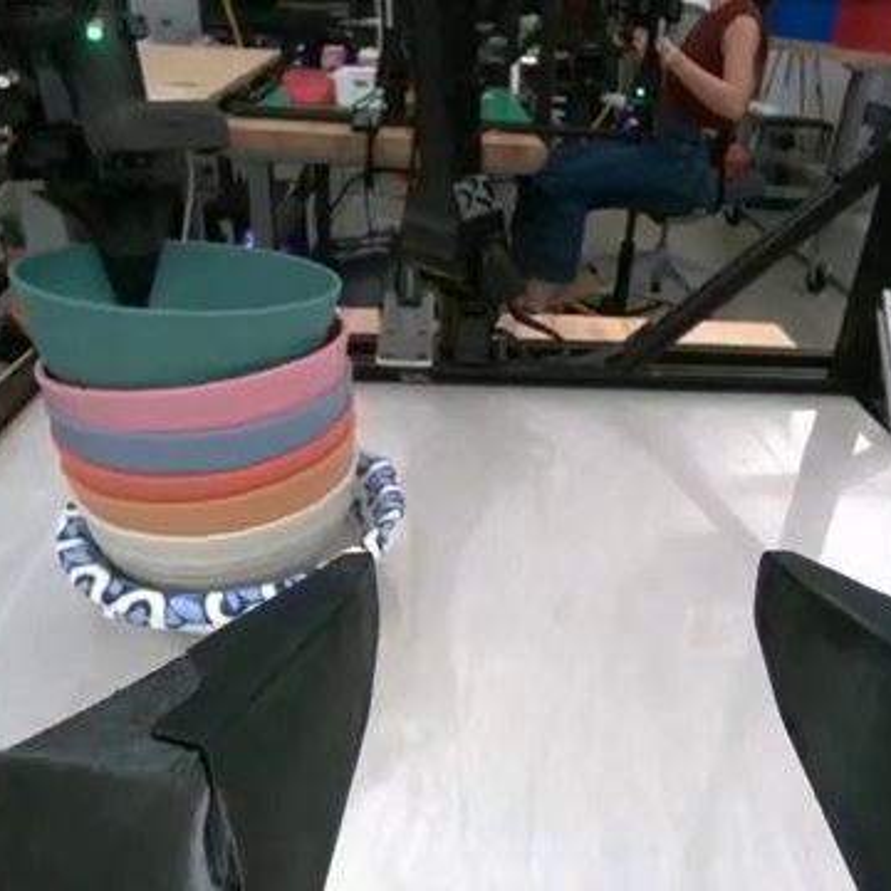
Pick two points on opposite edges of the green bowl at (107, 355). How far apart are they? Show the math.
True size ≈ 13.5 cm
Edges: (29, 318), (333, 311)
Size in the image = sqrt((333 - 29)^2 + (318 - 311)^2) = 304 px
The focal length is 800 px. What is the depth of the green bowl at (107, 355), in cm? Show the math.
Depth = focal length * true size / size in the image = 800 * 13.5 / 304 = 35.5 cm
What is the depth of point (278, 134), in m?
2.222
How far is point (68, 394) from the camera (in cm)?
37.1
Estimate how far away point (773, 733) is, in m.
0.438
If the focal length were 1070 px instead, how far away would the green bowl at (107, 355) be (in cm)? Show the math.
Depth = focal length * true size / size in the image = 1070 * 13.5 / 304 = 47.5 cm
